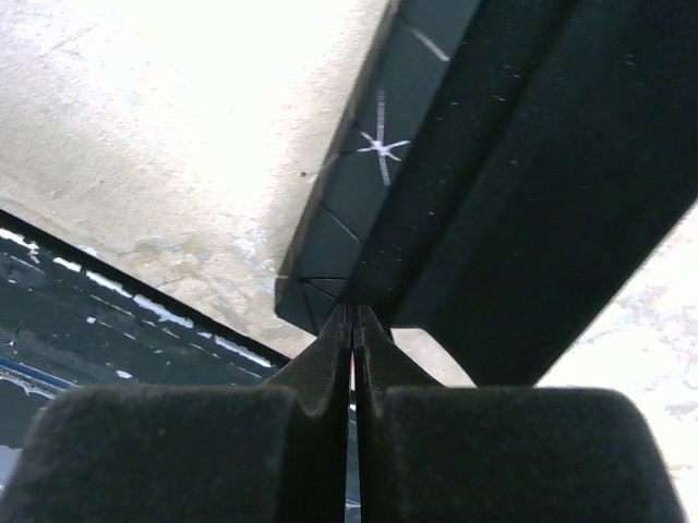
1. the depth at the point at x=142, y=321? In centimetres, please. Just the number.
18.1
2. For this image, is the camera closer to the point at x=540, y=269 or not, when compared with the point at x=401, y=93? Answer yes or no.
no
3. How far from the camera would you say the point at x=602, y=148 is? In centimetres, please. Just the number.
14.4
